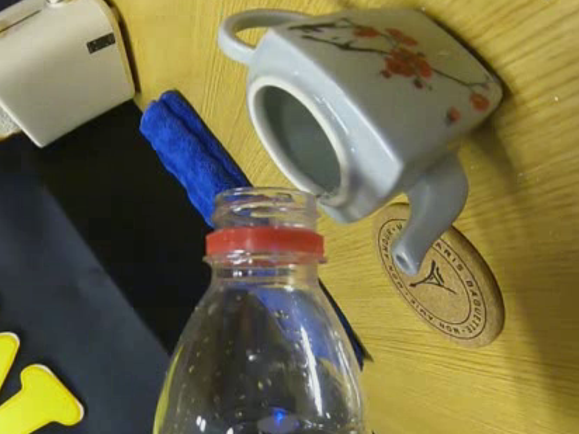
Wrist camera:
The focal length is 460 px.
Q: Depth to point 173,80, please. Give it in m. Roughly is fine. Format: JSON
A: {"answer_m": 0.42}
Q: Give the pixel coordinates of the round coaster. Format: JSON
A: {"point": [451, 290]}
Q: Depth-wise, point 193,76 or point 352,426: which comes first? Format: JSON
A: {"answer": "point 352,426"}
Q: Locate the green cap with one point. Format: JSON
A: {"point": null}
